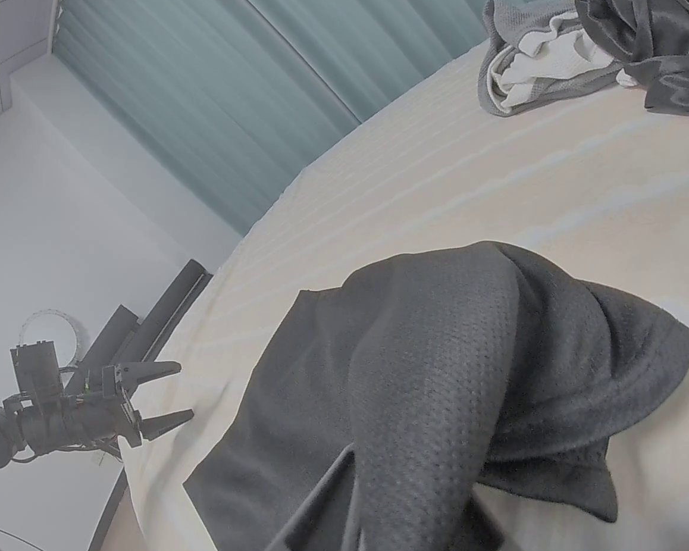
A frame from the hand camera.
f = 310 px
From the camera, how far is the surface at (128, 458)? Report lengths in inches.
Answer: 19.4 inches
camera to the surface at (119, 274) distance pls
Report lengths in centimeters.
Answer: 221.9 centimeters
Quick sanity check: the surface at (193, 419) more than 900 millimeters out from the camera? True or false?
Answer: false
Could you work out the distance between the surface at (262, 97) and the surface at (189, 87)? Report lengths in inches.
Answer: 21.3 inches
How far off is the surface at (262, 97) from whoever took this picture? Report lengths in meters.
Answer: 1.608 meters
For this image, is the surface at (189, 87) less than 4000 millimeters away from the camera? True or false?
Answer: true
